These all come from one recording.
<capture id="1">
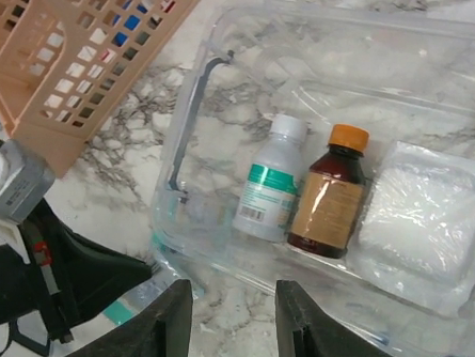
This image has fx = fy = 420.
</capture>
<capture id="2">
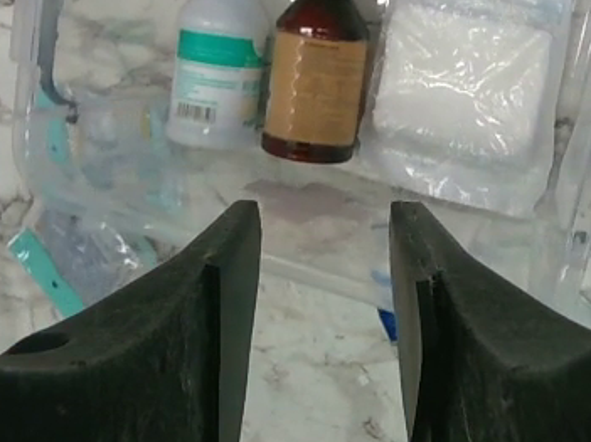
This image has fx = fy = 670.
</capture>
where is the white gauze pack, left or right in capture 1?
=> Right.
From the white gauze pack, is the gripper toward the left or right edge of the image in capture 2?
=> Left.
